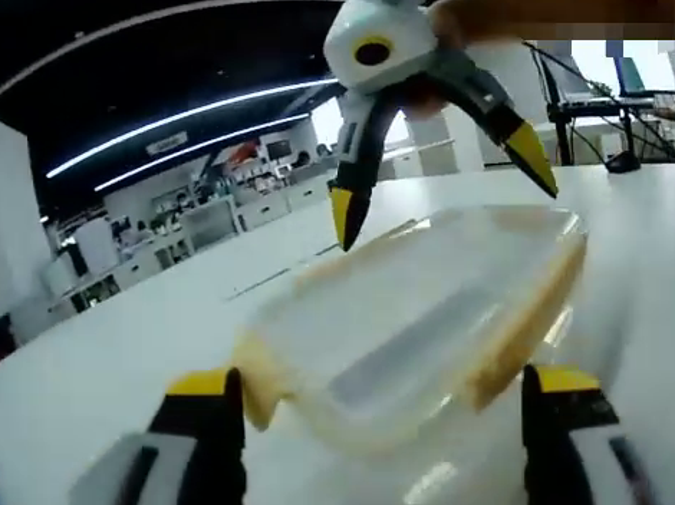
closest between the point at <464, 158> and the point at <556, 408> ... The point at <556, 408>.
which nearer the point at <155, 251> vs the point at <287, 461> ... The point at <287, 461>.
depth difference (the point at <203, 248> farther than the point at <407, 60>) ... 193.4cm.
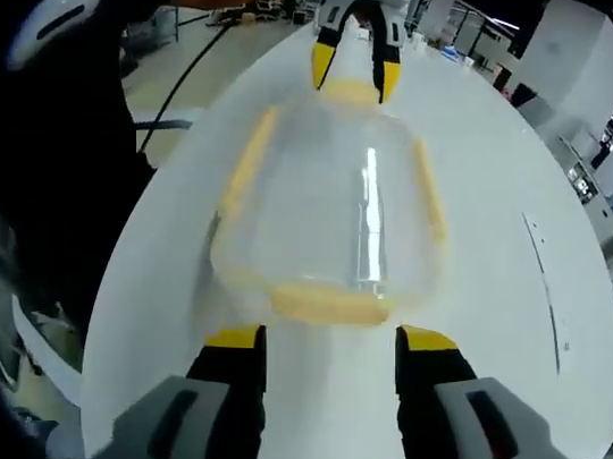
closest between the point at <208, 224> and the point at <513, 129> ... The point at <208, 224>.
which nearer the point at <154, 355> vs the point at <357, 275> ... The point at <154, 355>.
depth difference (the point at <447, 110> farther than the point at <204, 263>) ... 27.5cm.
